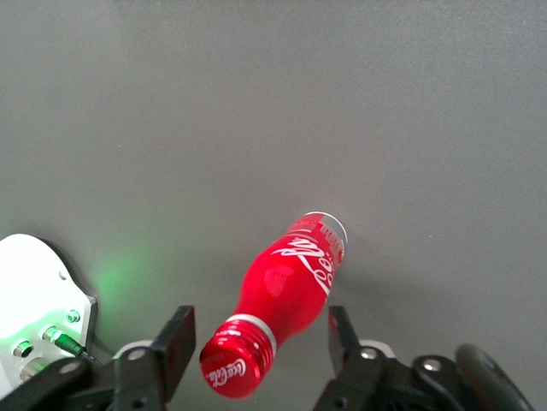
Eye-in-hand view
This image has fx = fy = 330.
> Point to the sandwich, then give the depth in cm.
sandwich not visible
